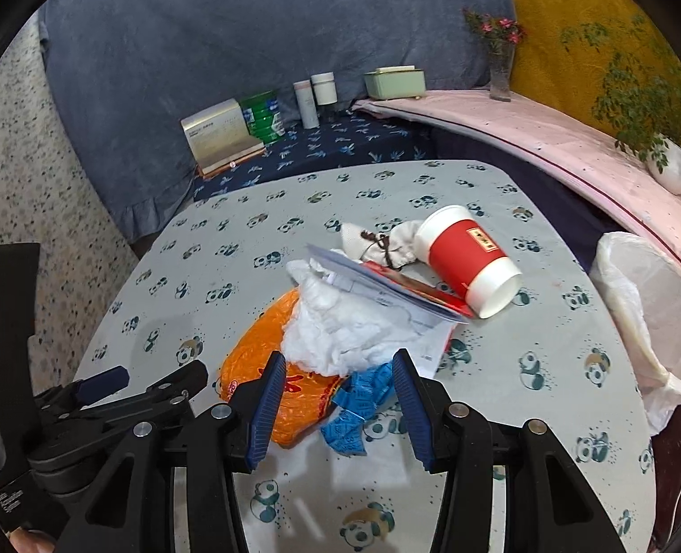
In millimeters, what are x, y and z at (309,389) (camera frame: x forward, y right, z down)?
(179, -22, 78)

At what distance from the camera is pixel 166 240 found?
0.457 m

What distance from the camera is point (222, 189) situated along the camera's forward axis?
62.9 centimetres

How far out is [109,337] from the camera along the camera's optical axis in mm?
286

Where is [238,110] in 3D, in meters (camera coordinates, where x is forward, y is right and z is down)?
(0.777, -0.344, -0.570)

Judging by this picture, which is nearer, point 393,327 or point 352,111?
point 393,327

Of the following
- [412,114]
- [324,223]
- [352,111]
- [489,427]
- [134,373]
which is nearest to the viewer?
[489,427]

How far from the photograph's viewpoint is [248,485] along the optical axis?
14.8 cm

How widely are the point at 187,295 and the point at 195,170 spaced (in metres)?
0.693

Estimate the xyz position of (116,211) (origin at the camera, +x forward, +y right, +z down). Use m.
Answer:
(0.683, -0.750, -0.230)

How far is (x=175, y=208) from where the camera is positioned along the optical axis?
2.763 feet

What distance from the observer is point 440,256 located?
0.716 feet

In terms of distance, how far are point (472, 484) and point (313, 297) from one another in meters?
0.168

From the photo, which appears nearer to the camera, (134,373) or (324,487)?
(324,487)

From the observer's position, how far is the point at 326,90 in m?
0.843

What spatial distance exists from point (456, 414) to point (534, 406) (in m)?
0.143

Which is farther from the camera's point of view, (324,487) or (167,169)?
(167,169)

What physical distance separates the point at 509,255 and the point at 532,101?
1113mm

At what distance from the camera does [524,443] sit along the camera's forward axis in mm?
56

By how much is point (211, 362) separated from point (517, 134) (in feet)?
2.111

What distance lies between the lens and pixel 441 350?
7.53 inches

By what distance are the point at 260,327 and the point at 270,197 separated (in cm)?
30.7

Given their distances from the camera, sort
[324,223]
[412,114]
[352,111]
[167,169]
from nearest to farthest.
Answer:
1. [324,223]
2. [412,114]
3. [167,169]
4. [352,111]
